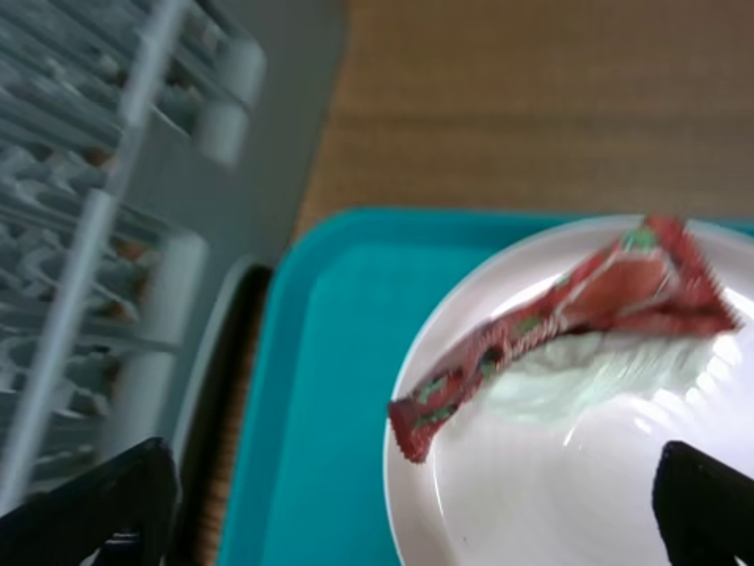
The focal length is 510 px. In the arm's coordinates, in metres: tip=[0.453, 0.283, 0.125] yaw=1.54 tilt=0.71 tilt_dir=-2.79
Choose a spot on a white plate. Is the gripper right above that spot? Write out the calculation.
White plate: at (528, 492)
Going straight down, the gripper lands at: (507, 429)
Error right in the image: about 0.008 m
Error up in the image: about -0.025 m
Image right, in the arm's axes = (cos(yaw), sin(yaw)) = (cos(1.54), sin(1.54)) = (0.031, 1.000)
Image up, in the arm's axes = (-sin(yaw), cos(yaw)) = (-1.000, 0.031)
Move = error right * image right + error up * image up = 0.008 * (0.031, 1.000) + (-0.025) * (-1.000, 0.031) = (0.025, 0.007) m
New position = tip + move = (0.453, 0.283) + (0.025, 0.007) = (0.478, 0.290) m
Distance to move = sqrt(0.025^2 + 0.007^2) = 0.026 m
Lined up (within 0.02 m)? 0.026 >= 0.02, so no
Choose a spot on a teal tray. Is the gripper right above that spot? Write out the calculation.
Teal tray: at (371, 272)
Going straight down, the gripper lands at: (507, 429)
Error right in the image: about -0.066 m
Error up in the image: about 0.073 m
Image right, in the arm's axes = (cos(yaw), sin(yaw)) = (cos(1.54), sin(1.54)) = (0.031, 1.000)
Image up, in the arm's axes = (-sin(yaw), cos(yaw)) = (-1.000, 0.031)
Move = error right * image right + error up * image up = -0.066 * (0.031, 1.000) + 0.073 * (-1.000, 0.031) = (-0.075, -0.064) m
New position = tip + move = (0.453, 0.283) + (-0.075, -0.064) = (0.378, 0.219) m
Distance to move = sqrt((-0.075)^2 + (-0.064)^2) = 0.099 m
Lined up (within 0.02 m)? 0.099 >= 0.02, so no
